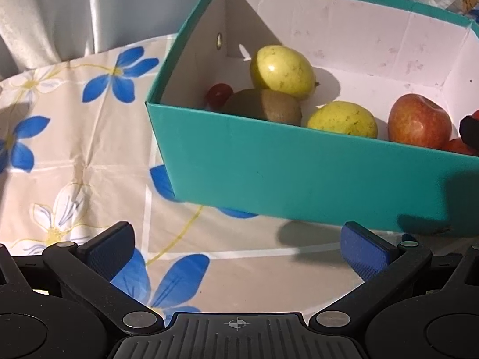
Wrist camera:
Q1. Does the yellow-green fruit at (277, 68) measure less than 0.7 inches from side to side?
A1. No.

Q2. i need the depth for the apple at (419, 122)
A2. 9.8 inches.

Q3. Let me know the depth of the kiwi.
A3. 11.1 inches.

